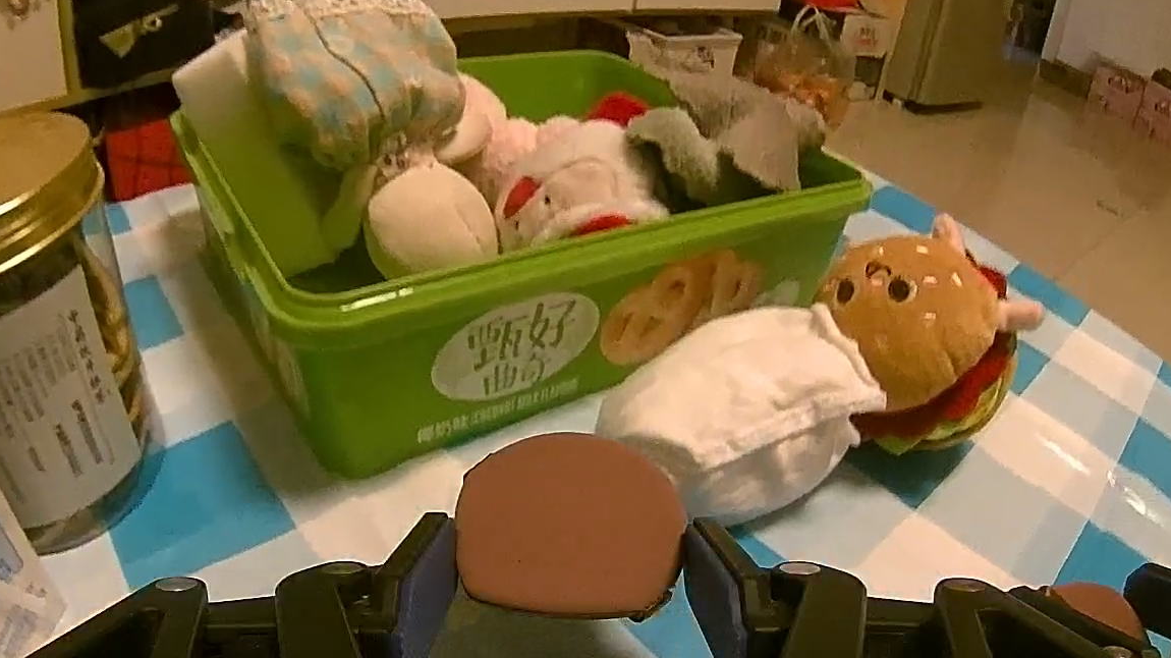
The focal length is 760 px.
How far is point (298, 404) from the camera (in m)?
0.229
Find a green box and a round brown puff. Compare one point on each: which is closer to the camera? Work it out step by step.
Green box: pixel (477, 325), depth ≈ 21.9 cm
Round brown puff: pixel (568, 524), depth ≈ 14.1 cm
Comparison: 14.1 < 21.9
Closer: round brown puff
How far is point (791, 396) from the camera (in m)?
0.210
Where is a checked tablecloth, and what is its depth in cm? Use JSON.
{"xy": [986, 478], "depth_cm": 25.7}
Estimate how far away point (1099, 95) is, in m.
2.769
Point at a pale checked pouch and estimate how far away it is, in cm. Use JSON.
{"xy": [349, 80], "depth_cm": 24.8}
